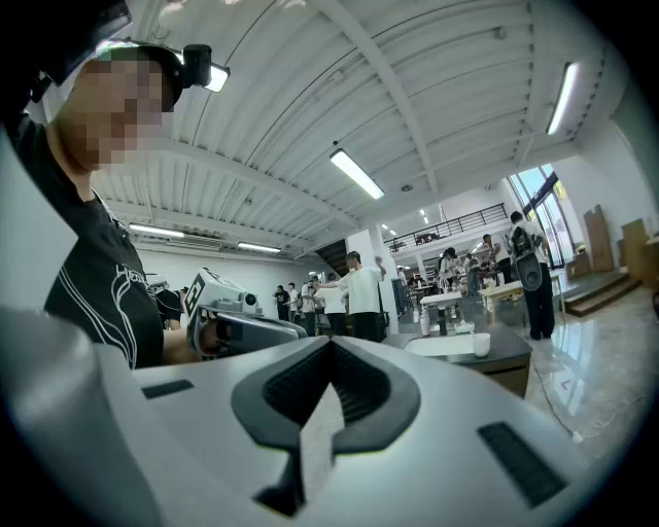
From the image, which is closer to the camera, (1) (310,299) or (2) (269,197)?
(2) (269,197)

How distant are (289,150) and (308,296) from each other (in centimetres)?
304.0

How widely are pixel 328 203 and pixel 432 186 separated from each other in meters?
1.888

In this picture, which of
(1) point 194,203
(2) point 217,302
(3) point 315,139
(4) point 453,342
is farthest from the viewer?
(1) point 194,203

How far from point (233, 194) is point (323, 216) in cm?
182.2

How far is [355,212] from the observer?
10.819ft

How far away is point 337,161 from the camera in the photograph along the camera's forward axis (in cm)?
150.4

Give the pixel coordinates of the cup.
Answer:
(482, 346)

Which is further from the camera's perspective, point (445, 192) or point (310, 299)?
point (310, 299)

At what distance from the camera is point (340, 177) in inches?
85.25

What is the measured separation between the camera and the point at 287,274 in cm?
526.6

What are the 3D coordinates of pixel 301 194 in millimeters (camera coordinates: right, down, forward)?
(-454, -1074, 2352)

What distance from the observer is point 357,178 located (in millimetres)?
1839

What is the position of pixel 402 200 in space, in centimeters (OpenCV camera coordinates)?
(150.3, -126.2, 292.9)

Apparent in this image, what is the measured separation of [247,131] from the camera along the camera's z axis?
1.224 m

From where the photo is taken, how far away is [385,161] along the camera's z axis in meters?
1.889

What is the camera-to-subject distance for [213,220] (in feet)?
8.634

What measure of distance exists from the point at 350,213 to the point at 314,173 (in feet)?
4.781
